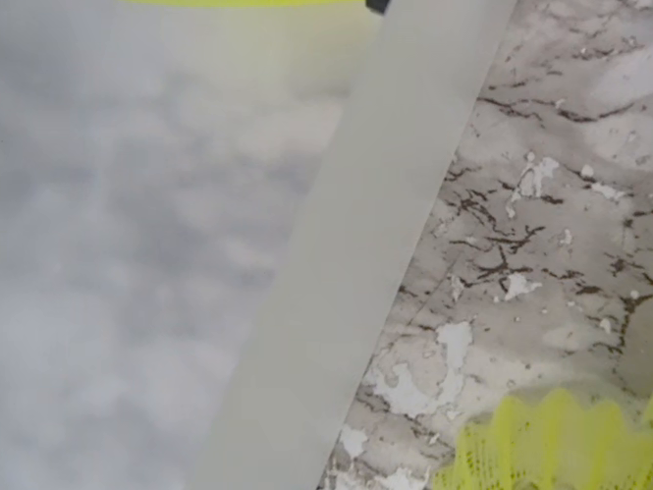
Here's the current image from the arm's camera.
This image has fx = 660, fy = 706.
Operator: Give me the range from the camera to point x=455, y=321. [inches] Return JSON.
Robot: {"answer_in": 6.1}
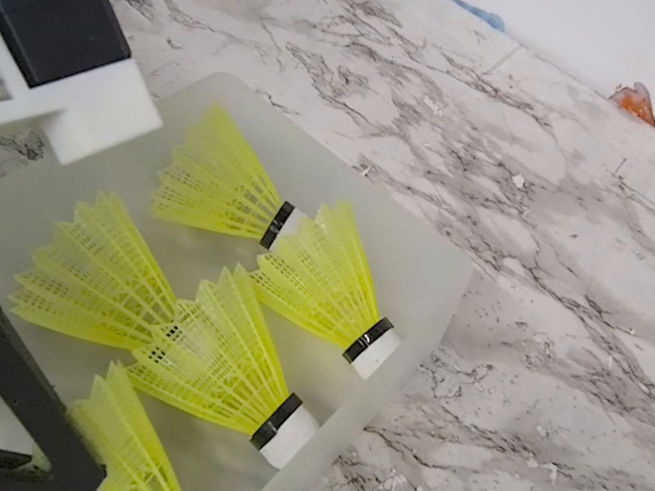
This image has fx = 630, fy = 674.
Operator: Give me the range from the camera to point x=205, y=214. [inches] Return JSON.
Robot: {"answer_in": 11.9}
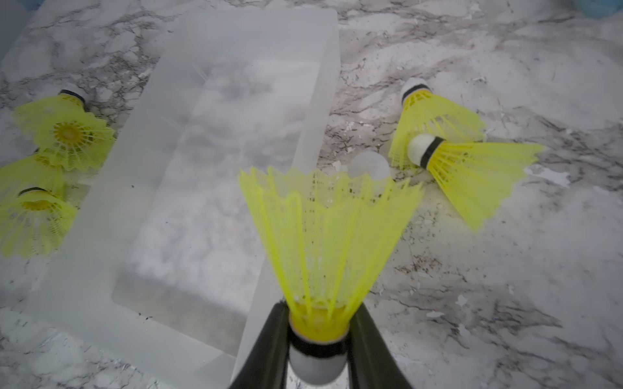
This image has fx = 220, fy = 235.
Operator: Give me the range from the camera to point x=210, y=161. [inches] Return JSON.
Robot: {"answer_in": 9.2}
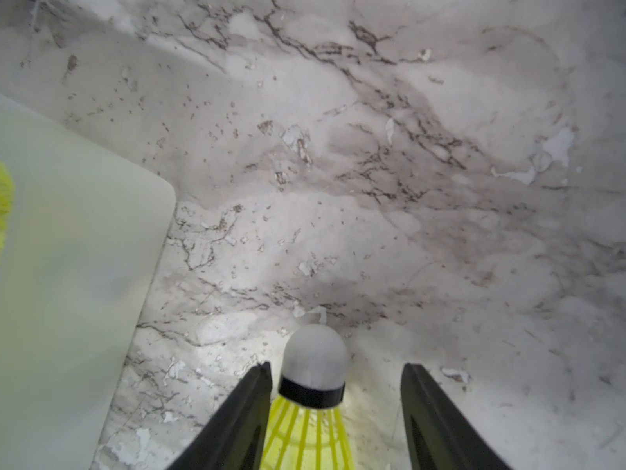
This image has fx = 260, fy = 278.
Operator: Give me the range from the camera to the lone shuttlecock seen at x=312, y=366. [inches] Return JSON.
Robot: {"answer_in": 3.7}
